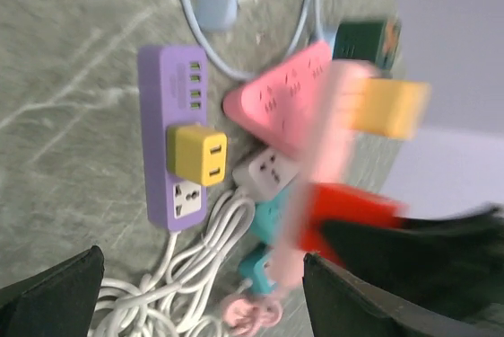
(1) Where is the yellow adapter seen at <195, 146> left-right relative to the gripper fingers, and how far in millimetres?
Solution: left 10
(2) How far does the TCP still need to travel forward to reach the level of the pink power strip seen at <273, 107> in millimetres?
Solution: 232
(3) How far ahead of your fingertips is the yellow adapter seen at <195, 146>, counting only the way the gripper faces in millimetres?
Solution: 124
(4) How far is the pink power strip seen at <273, 107> laterally from where the fingertips are in millimetres?
Solution: right 62
